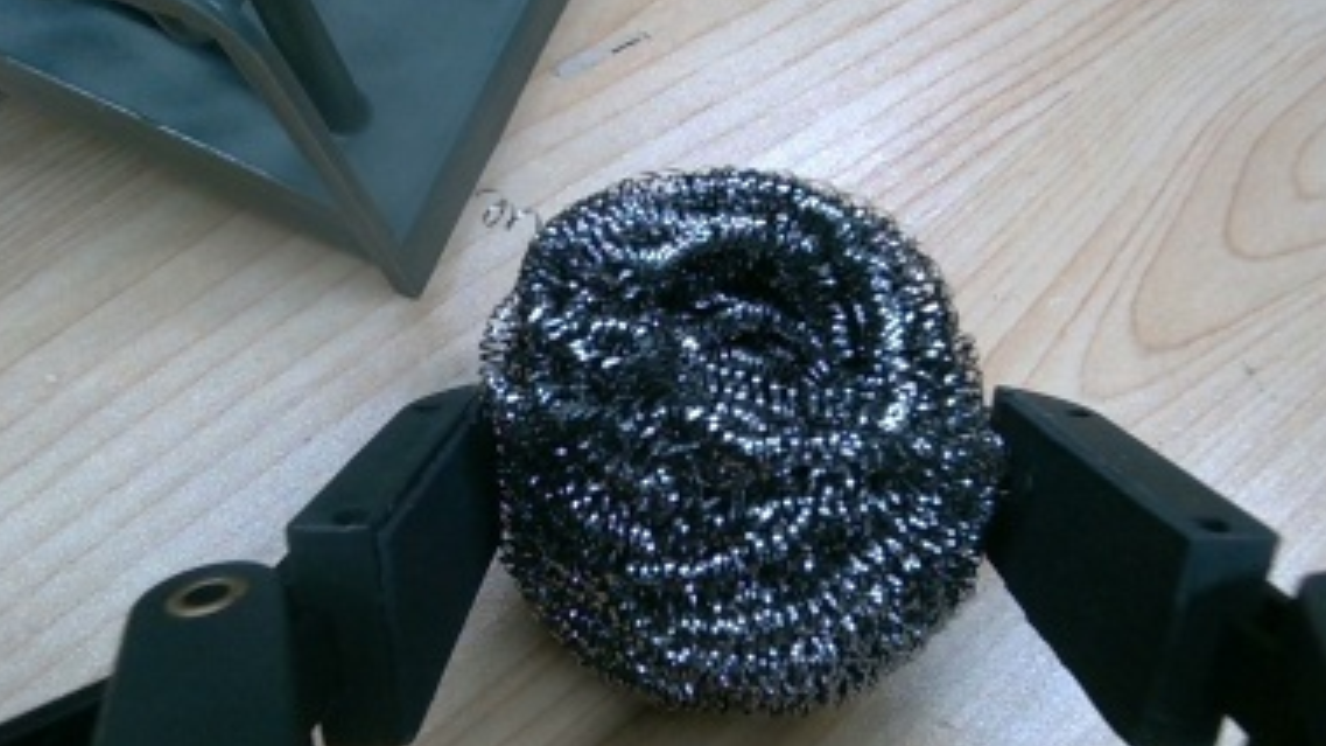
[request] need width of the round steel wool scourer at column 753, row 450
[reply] 2.1 inches
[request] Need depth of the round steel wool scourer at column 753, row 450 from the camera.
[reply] 2.9 inches
